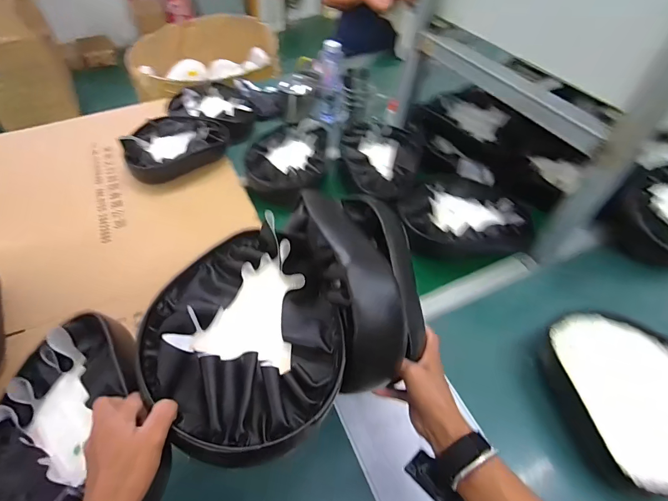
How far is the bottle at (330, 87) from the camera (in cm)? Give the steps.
Opposite edges: (332, 39), (330, 124)
Real span ≈ 25.5 cm
Span in the image = √((332 - 330)² + (124 - 39)²) = 85 px
Focal length ≈ 370 px
Distance = focal length × real span / span in the image = 370 × 25.5 / 85 = 111.0 cm
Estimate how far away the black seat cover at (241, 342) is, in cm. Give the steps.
Opposite edges: (143, 397), (330, 282)
Real span ≈ 24.9 cm
Span in the image = √((330 - 143)² + (397 - 282)²) = 220 px
Distance = focal length × real span / span in the image = 370 × 24.9 / 220 = 41.9 cm
